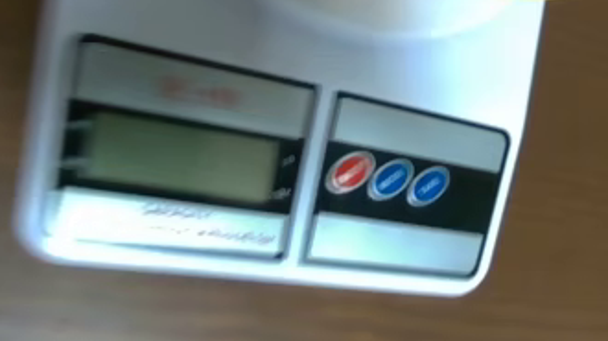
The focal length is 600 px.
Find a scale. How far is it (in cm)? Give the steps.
Location: (280, 94)
Endpoints: (38, 51), (526, 112)
Size in pixels = √((526 − 38)² + (112 − 51)²) = 492 px
Real size ≈ 15.2 cm
Depth = focal length × real size / size in pixels = 600 × 15.2 / 492 = 18.5 cm
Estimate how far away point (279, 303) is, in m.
0.20
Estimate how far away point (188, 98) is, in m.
0.17
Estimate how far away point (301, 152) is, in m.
0.18
